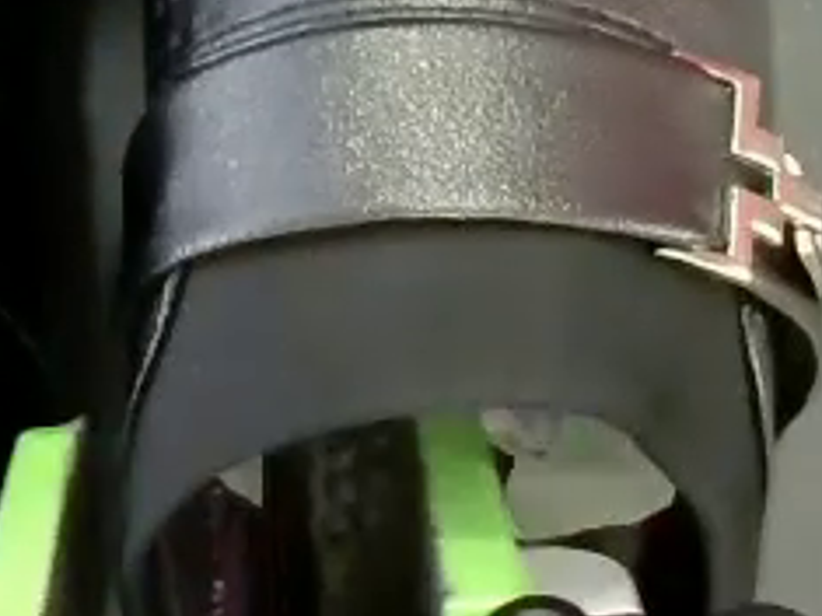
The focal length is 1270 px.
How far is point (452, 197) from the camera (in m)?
0.117
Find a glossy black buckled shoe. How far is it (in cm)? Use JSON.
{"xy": [463, 33], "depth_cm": 12.4}
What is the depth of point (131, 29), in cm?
20.7
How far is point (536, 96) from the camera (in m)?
0.122
